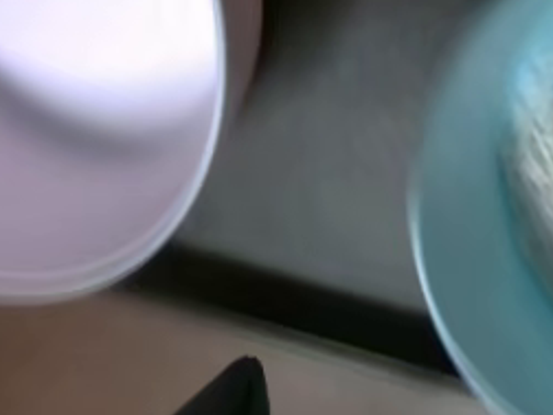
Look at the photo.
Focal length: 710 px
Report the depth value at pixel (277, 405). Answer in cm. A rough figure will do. The camera is 23 cm from pixel (277, 405).
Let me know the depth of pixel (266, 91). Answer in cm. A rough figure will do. 18 cm from the camera.
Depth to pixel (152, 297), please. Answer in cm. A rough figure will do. Depth: 23 cm.
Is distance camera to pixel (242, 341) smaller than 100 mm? No.
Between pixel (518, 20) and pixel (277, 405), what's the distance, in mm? About 140 mm apart.
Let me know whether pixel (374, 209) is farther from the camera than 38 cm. No.
